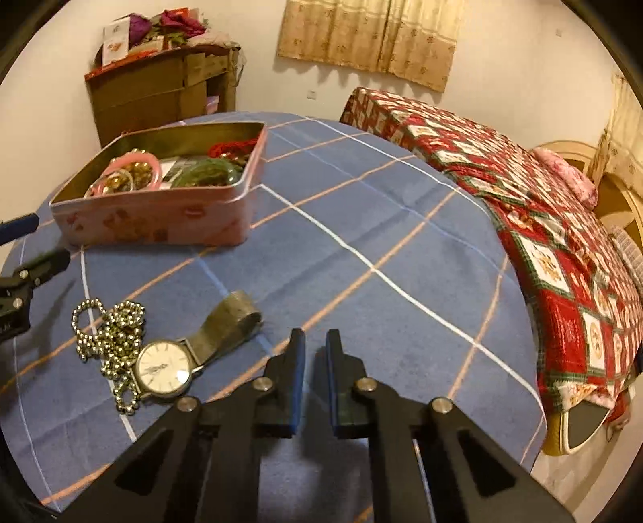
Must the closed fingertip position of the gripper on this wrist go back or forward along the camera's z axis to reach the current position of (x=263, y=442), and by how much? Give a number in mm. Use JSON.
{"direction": "back", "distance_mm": 36}

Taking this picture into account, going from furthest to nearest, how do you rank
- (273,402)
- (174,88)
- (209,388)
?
1. (174,88)
2. (209,388)
3. (273,402)

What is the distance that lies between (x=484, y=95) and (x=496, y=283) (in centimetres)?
280.6

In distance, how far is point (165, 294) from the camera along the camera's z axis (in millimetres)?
138

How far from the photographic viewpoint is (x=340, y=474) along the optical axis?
8.5 cm

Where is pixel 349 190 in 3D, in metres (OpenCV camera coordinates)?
(0.036, -0.085, 0.238)

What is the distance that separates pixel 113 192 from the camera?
0.187 metres

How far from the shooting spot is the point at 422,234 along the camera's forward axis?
0.667ft

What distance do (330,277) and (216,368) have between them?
0.092 meters

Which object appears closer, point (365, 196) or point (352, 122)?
point (365, 196)

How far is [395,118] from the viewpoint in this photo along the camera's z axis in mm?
646

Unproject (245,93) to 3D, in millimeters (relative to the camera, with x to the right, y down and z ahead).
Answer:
(-611, -1621, 1716)

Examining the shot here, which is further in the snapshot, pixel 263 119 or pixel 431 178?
pixel 263 119

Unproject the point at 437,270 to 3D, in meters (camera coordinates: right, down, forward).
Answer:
(0.096, -0.003, 0.176)

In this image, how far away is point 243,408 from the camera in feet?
0.214

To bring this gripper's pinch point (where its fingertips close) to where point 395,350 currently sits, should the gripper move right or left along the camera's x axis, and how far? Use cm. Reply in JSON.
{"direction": "right", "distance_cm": 4.6}

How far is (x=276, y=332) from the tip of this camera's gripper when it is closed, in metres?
0.023

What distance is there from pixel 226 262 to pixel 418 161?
0.981 ft

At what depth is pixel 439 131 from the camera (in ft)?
1.763

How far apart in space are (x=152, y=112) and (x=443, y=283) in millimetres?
1348

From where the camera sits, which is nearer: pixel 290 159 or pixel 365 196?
pixel 365 196

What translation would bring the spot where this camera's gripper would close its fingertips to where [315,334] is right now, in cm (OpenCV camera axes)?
(0.0, -0.3, 0.7)

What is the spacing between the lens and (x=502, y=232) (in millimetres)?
274

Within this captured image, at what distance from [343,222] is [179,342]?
154 mm

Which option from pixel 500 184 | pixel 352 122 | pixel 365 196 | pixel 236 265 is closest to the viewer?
pixel 236 265

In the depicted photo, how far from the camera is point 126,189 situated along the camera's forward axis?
0.195 meters

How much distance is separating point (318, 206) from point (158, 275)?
14.4cm
